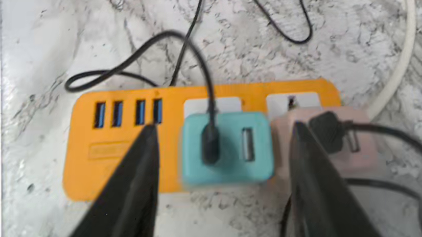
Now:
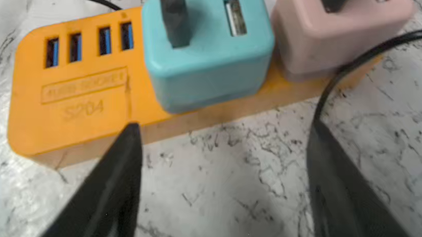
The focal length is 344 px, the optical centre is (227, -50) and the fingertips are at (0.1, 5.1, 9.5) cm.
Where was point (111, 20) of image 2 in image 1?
[146, 95]
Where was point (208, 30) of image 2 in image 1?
[229, 154]
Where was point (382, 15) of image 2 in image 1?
[353, 163]
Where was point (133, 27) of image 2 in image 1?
[163, 104]
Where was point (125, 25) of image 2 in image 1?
[156, 101]
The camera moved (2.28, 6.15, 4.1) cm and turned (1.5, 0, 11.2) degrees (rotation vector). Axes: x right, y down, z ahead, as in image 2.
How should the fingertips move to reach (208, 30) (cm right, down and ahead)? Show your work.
Match in image 1: (229, 154)
Lens distortion: small, but non-square pixels can throw off triangulation
Depth by eye ≈ 10.7 cm
Right of the camera ≈ -0.6 cm
Down from the camera ≈ 2.3 cm
From the fingertips = (right, down, depth) - fingertips = (-0.6, 2.3, 10.7) - (0.1, 5.1, 9.5) = (-0.7, -2.8, 1.2) cm
Would closing now pinch that exact spot? no
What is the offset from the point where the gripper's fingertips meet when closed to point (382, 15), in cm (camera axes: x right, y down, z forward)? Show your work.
Match in image 1: (353, 163)
Lens distortion: small, but non-square pixels can throw off triangulation
Depth by eye ≈ 11.2 cm
Right of the camera = (x - centre x) · depth / focal length = (382 - 227) · 11.2 / 344 = 5.0 cm
Down from the camera = (y - centre y) · depth / focal length = (15 - (-50)) · 11.2 / 344 = 2.1 cm
From the fingertips = (right, down, depth) - fingertips = (5.0, 2.1, 11.2) - (0.1, 5.1, 9.5) = (4.9, -3.0, 1.7) cm
Would closing now pinch that exact spot? no
